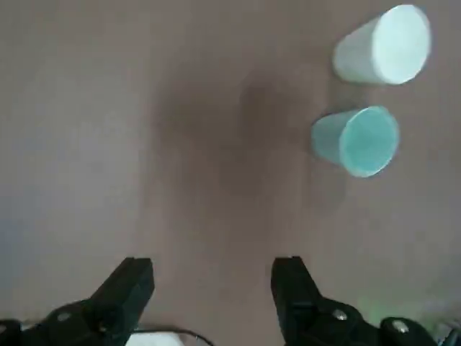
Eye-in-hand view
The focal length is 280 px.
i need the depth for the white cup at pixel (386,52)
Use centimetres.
Looks like 29.1 centimetres.

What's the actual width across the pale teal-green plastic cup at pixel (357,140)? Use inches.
Around 3.9 inches across.

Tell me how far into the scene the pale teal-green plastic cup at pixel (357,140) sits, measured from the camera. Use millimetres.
Roughly 347 millimetres.

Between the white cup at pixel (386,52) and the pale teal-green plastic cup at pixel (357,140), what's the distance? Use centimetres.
Just about 10.3 centimetres.

